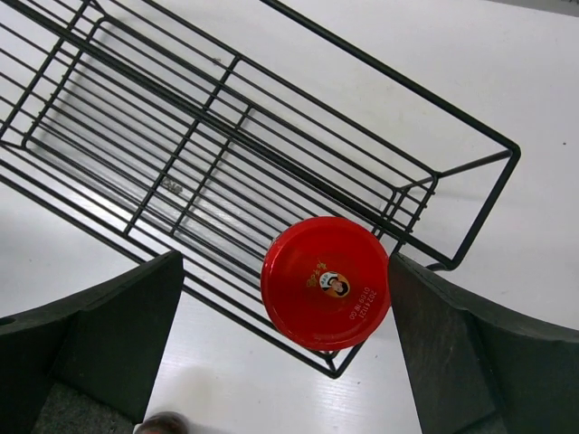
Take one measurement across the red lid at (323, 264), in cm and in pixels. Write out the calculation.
Physical size ≈ 6.5 cm
Opposite edges: (321, 217), (329, 349)
Apparent size = √((329 − 321)² + (349 − 217)²) = 132 px
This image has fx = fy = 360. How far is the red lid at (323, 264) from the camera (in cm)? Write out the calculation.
Depth = focal length × physical size / apparent size = 360 × 6.5 / 132 = 17.7 cm
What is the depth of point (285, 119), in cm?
45.3
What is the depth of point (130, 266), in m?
0.440
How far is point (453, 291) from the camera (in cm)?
9.9
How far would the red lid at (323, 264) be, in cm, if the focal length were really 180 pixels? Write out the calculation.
Depth = focal length × physical size / apparent size = 180 × 6.5 / 132 = 8.9 cm
